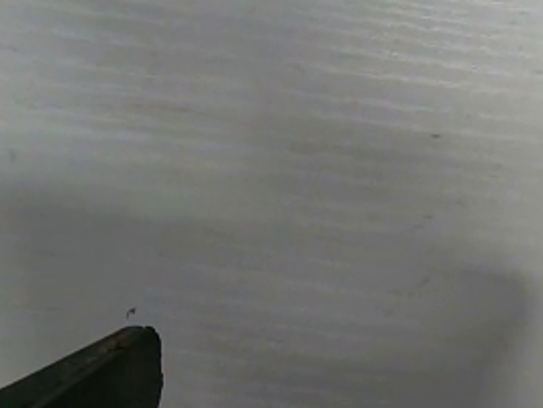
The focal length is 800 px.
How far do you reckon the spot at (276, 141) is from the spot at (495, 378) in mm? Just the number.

76

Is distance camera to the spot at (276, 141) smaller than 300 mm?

Yep.

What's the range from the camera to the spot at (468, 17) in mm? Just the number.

151

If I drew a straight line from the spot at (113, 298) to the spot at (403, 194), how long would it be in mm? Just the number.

65

